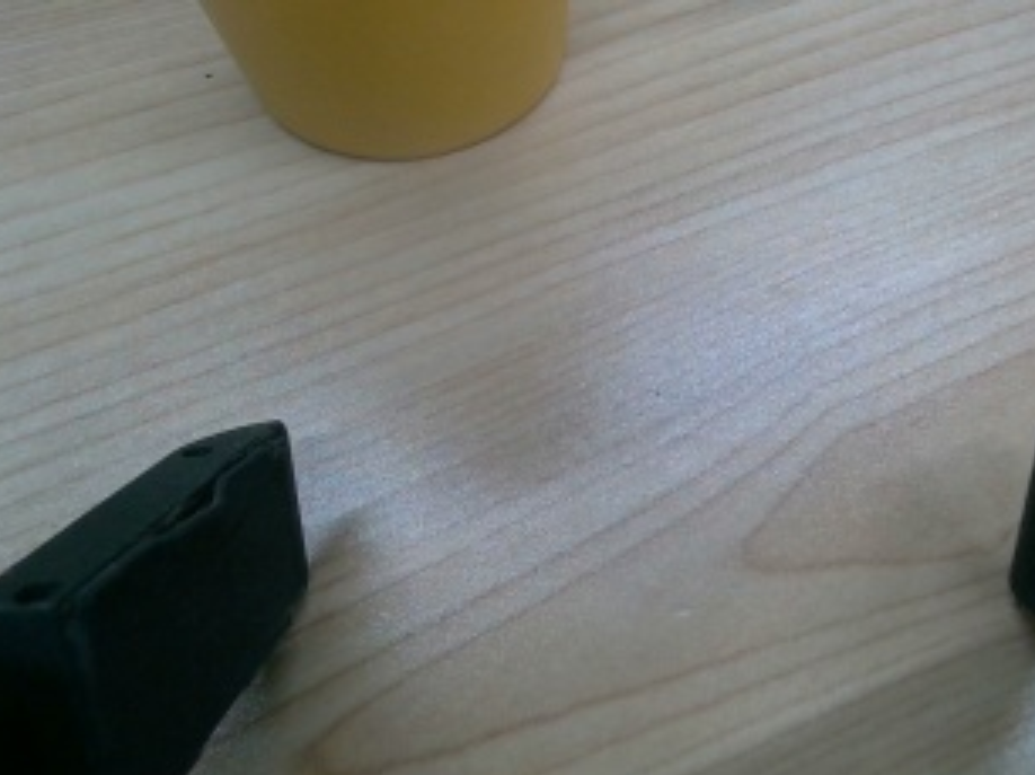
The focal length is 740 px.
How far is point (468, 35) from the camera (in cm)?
11.0
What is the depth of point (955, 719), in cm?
8.9
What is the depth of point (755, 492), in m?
0.102
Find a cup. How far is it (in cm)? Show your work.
Position in the image: (394, 79)
Opposite edges: (248, 79), (553, 79)
Size in the image = 553 - 248 = 305 px
Physical size ≈ 5.1 cm
Distance from the camera = focal length × physical size / size in the image = 740 × 5.1 / 305 = 12.4 cm
